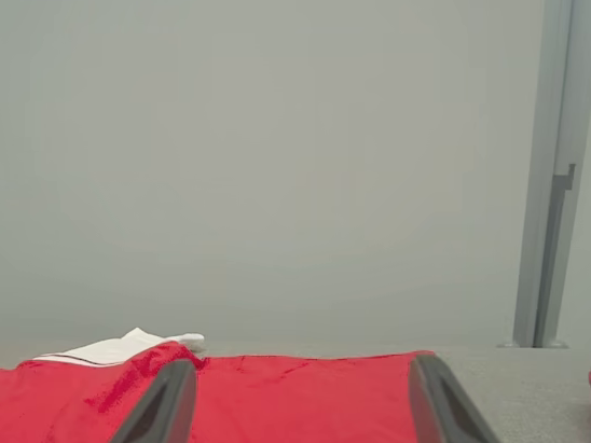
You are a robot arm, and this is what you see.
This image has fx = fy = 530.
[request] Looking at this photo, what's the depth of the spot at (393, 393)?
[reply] 16.1 inches
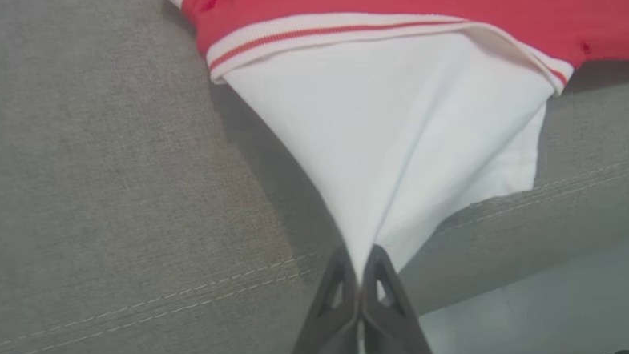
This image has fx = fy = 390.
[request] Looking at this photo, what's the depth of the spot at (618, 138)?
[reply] 9.0 inches
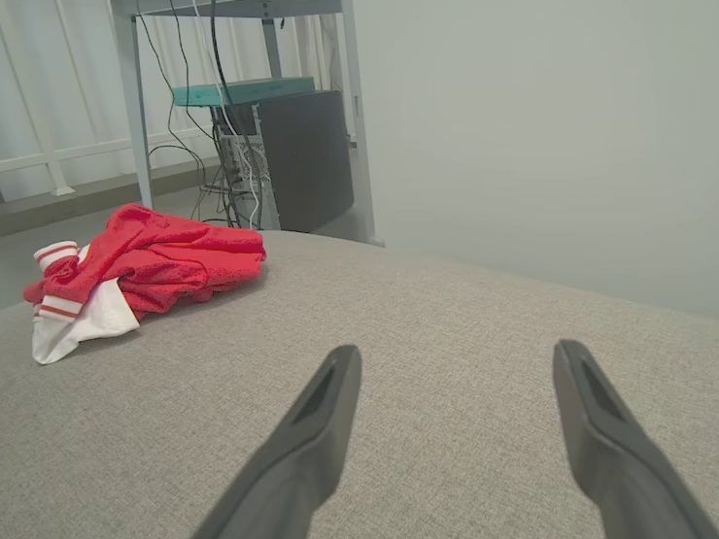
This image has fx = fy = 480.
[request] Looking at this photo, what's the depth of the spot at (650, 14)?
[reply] 21.4 inches
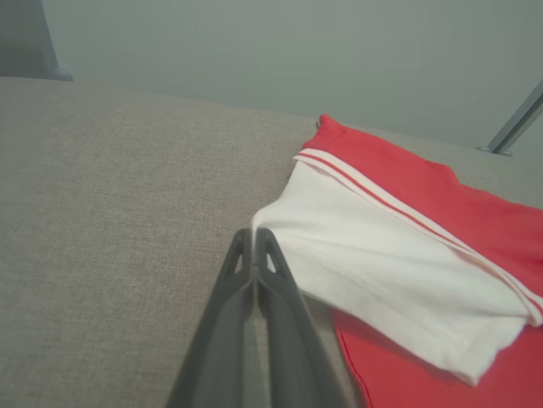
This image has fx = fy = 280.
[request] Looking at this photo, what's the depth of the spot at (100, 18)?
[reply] 18.8 inches
